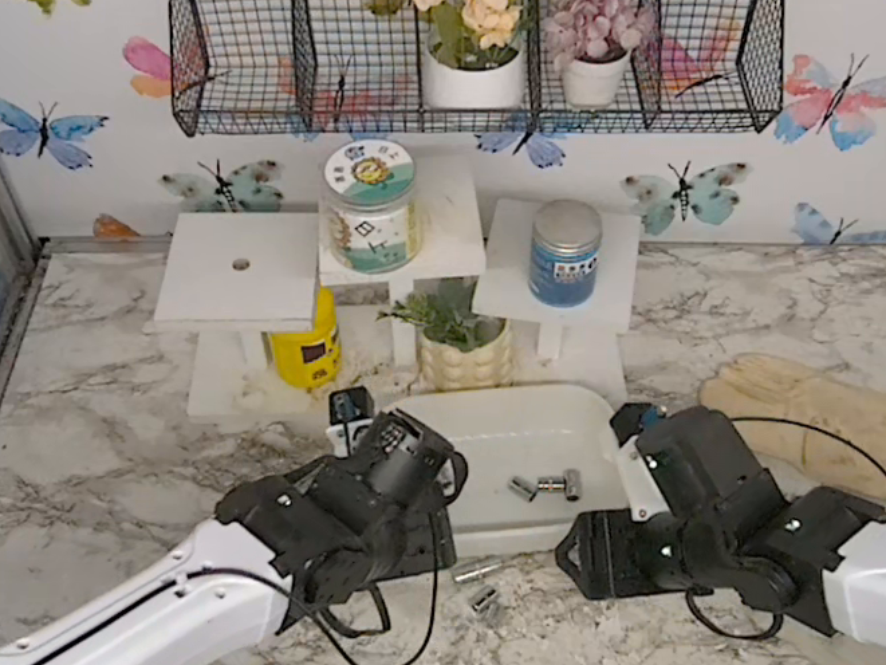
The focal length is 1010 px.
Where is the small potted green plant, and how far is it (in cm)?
(455, 351), 100.8 cm
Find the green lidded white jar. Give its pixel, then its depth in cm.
(370, 184), 84.1 cm
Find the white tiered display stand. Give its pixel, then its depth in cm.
(232, 280), 99.1 cm
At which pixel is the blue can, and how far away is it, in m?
(563, 243), 0.906 m
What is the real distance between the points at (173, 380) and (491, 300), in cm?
38.3
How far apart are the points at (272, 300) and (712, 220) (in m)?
0.58
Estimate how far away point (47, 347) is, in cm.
114.2
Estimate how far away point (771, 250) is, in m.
1.24
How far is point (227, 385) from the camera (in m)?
1.09
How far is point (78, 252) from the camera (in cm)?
125.3
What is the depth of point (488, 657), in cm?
91.4
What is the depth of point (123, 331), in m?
1.16
